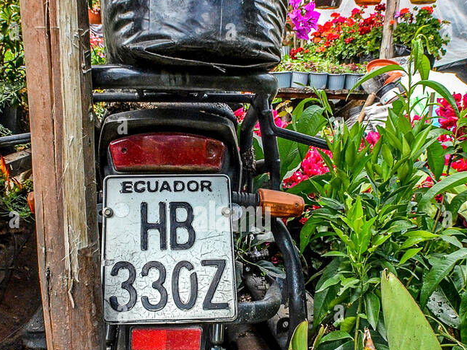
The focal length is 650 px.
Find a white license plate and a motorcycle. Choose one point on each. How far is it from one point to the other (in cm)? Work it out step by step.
White license plate: at (168, 248), depth ~ 87.7 cm
Motorcycle: at (188, 251), depth ~ 87.9 cm
Offset in the image plane ~ 2.6 cm
Depth offset = 87.9 - 87.7 = 0.2 cm
Straight-line distance = sqrt(offset in the image plane**2 + depth offset**2) = sqrt(2.6**2 + 0.2**2) = 2.6 cm
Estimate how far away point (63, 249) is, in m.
0.69
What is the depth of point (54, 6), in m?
0.65
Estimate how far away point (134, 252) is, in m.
0.87
